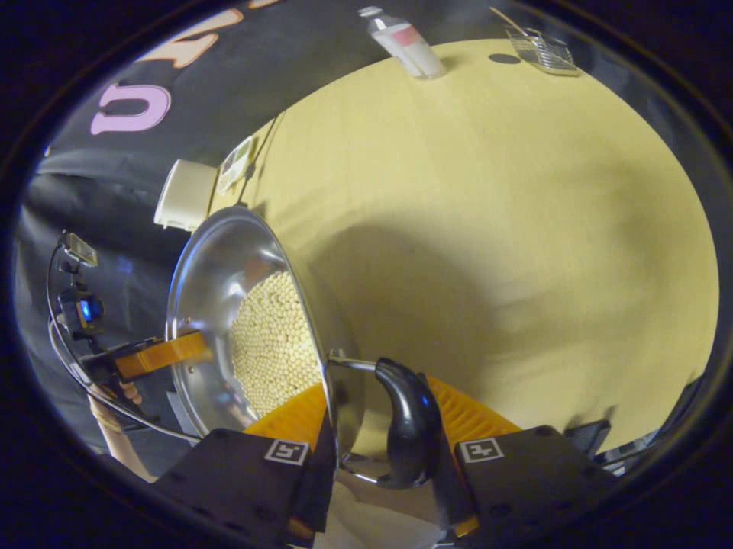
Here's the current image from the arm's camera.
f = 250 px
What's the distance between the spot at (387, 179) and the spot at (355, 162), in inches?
2.8 in.
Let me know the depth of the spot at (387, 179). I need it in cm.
27.7 cm.
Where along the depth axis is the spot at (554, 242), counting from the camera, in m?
0.170 m.
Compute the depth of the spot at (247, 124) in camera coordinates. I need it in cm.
48.7 cm.
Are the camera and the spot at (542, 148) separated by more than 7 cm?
Yep.
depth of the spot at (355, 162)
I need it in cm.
31.1 cm.
